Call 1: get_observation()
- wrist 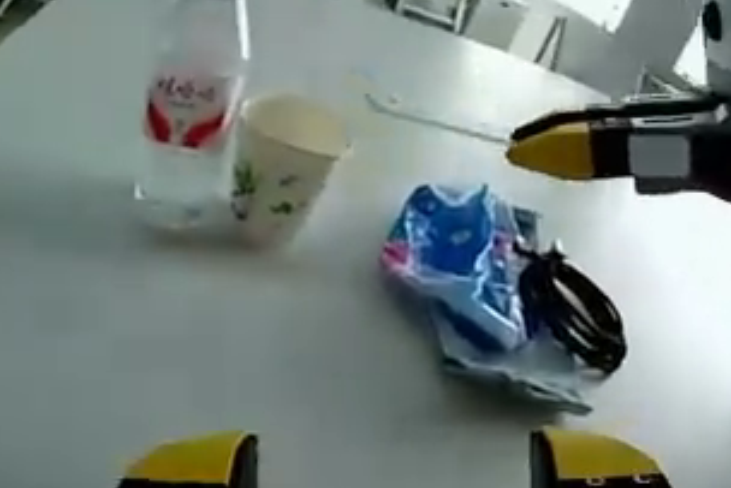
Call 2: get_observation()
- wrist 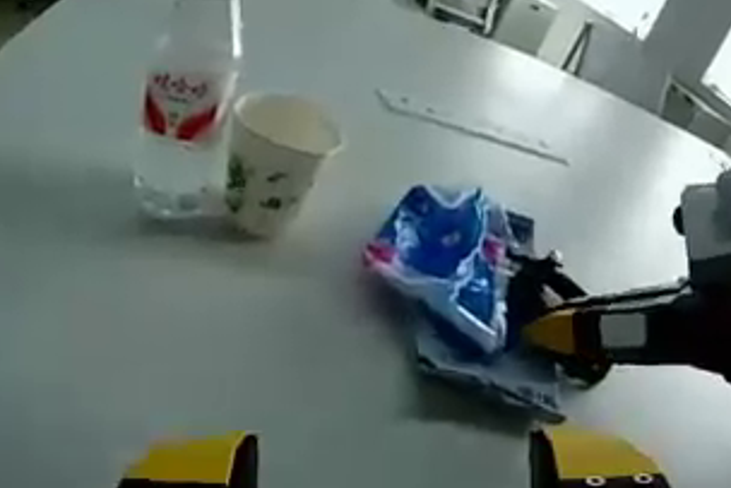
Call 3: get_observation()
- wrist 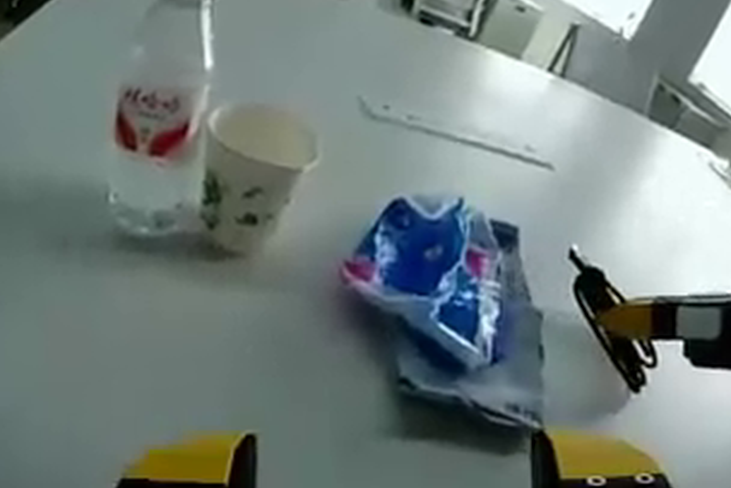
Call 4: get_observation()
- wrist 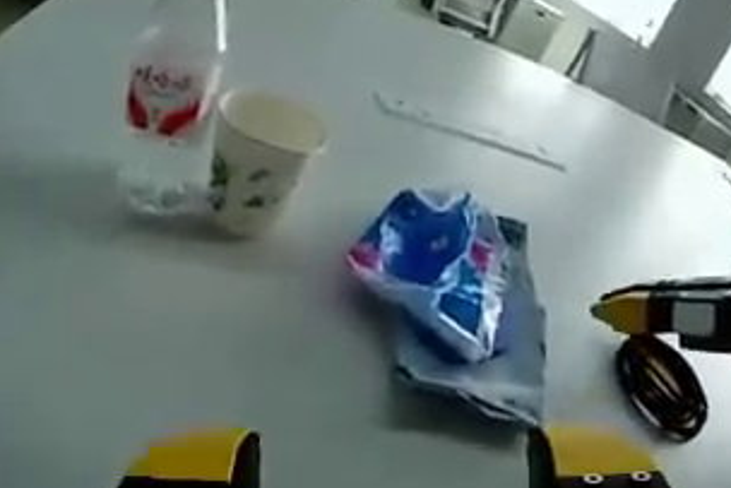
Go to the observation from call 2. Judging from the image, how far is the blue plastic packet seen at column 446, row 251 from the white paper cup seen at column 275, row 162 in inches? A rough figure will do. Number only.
5
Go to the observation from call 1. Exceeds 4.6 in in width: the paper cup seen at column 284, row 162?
no
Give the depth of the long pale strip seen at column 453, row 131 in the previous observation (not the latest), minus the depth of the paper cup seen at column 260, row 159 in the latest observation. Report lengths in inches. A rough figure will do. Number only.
14
